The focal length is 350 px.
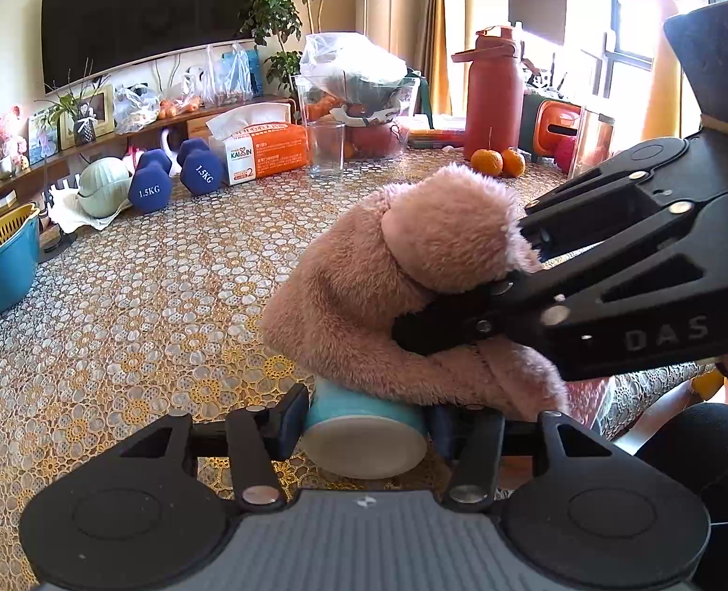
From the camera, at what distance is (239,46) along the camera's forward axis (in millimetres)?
1352

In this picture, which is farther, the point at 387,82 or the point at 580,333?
the point at 387,82

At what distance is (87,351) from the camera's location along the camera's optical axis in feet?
0.69

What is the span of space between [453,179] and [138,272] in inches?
12.54

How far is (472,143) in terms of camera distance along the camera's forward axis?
21.97 inches

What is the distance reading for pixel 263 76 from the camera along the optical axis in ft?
5.13

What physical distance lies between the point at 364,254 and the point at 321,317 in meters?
0.03

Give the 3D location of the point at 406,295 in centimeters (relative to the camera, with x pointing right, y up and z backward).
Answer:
(1.3, 0.0, -10.5)

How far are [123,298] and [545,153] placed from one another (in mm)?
749

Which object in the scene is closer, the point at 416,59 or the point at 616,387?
the point at 616,387

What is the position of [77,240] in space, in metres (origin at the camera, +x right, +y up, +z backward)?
(-0.386, 0.077, -0.357)

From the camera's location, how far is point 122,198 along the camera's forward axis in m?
0.39

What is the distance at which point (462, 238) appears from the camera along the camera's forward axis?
84 millimetres

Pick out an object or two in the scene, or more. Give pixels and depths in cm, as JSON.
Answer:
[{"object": "fluffy pink cloth", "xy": [407, 294], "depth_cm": 10.5}, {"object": "table", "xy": [133, 299], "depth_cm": 26.1}]

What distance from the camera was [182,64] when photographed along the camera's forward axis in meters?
1.37

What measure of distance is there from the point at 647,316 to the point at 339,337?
0.09 metres

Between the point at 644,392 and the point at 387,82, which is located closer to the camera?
the point at 644,392

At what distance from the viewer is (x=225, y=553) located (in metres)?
0.04
